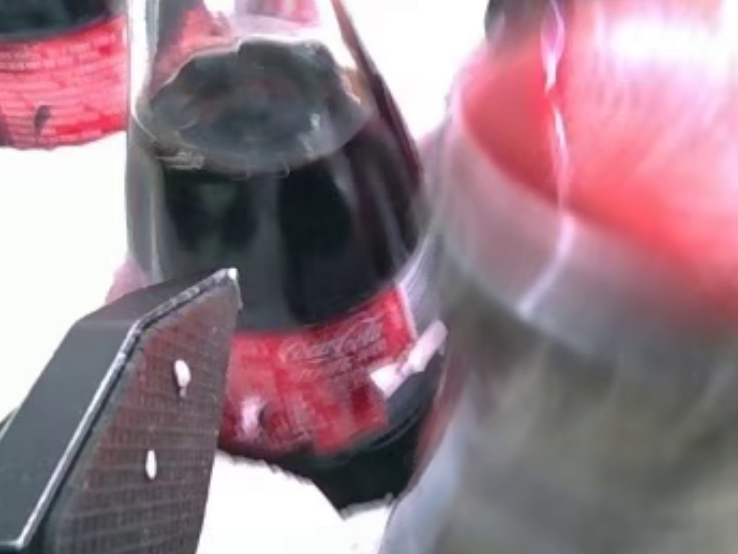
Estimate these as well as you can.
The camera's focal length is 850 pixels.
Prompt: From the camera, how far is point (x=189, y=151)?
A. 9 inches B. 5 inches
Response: B. 5 inches

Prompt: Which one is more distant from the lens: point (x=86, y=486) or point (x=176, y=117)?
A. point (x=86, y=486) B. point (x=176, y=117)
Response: B. point (x=176, y=117)

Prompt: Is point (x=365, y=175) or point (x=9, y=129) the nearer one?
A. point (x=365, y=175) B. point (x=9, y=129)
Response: A. point (x=365, y=175)

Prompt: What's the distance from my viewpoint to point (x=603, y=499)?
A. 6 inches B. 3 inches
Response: B. 3 inches

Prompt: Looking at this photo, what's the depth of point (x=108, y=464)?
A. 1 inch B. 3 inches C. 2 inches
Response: B. 3 inches

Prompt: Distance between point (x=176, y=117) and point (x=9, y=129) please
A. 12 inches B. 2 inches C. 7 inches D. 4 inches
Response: D. 4 inches

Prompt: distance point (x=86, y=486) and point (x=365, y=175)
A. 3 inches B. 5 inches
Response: A. 3 inches

